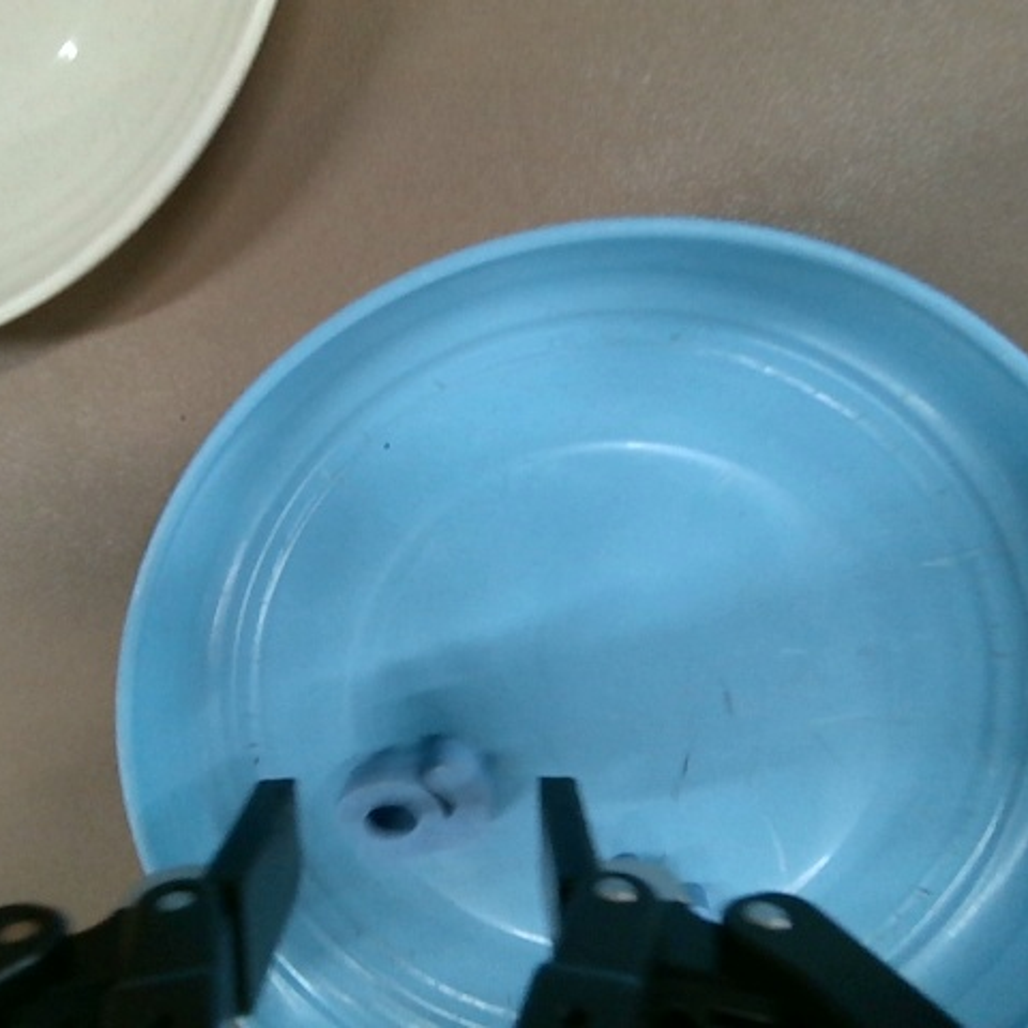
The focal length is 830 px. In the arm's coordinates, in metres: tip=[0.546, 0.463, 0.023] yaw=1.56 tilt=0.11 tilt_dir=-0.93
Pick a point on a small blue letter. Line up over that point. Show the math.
Small blue letter: at (416, 793)
Going straight down, the gripper lands at: (416, 811)
Error right in the image: about 0.000 m
Error up in the image: about 0.004 m
Image right, in the arm's axes = (cos(yaw), sin(yaw)) = (cos(1.56), sin(1.56)) = (0.011, 1.000)
Image up, in the arm's axes = (-sin(yaw), cos(yaw)) = (-1.000, 0.011)
Move = error right * image right + error up * image up = 0.000 * (0.011, 1.000) + 0.004 * (-1.000, 0.011) = (-0.004, 0.000) m
New position = tip + move = (0.546, 0.463) + (-0.004, 0.000) = (0.542, 0.463) m
Distance to move = sqrt((-0.004)^2 + 0.000^2) = 0.004 m
Lined up before moving (within 0.02 m)? 0.004 < 0.02, so yes
